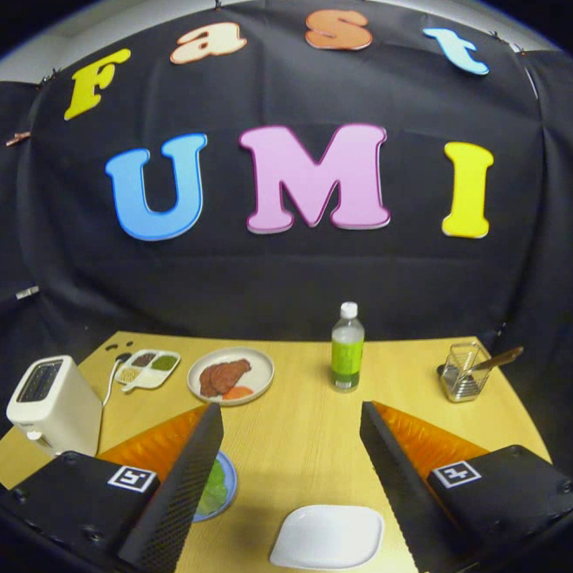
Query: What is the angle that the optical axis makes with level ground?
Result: 24 deg
